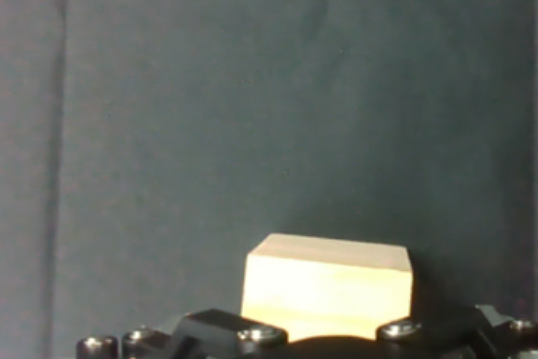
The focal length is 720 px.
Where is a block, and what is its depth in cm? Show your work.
Pixel: (328, 286)
Edges: (244, 283), (411, 300)
Span in the image = sqrt((411 - 244)^2 + (300 - 283)^2) = 168 px
Real span: about 6.1 cm
Depth = focal length * real span / span in the image = 720 * 6.1 / 168 = 26.1 cm
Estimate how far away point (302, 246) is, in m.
0.297
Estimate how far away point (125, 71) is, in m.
0.328
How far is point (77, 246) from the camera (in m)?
0.325
